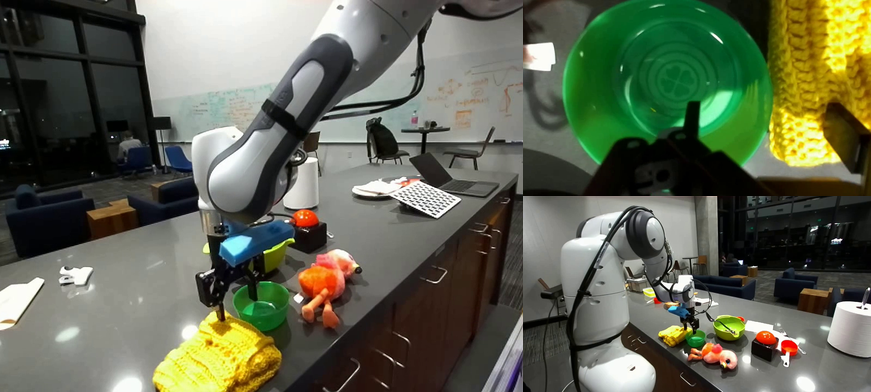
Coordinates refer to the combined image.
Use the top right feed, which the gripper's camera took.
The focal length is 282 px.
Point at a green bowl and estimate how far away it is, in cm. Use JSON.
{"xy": [667, 48], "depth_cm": 19.2}
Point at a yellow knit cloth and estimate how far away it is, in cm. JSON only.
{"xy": [844, 33], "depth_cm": 15.0}
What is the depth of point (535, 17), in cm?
19.2
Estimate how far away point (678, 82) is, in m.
0.199
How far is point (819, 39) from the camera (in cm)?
15.3
